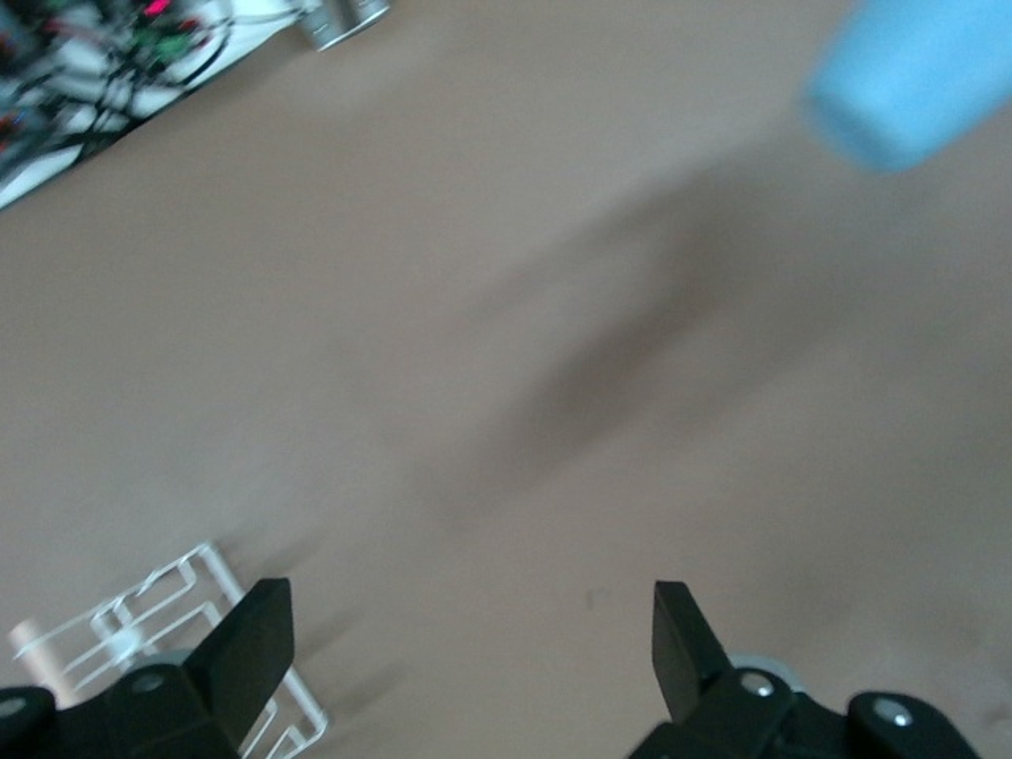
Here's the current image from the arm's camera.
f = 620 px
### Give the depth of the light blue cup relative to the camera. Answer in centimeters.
28.9 cm.

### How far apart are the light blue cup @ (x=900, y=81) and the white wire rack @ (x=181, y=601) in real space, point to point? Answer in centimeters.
72.3 cm.

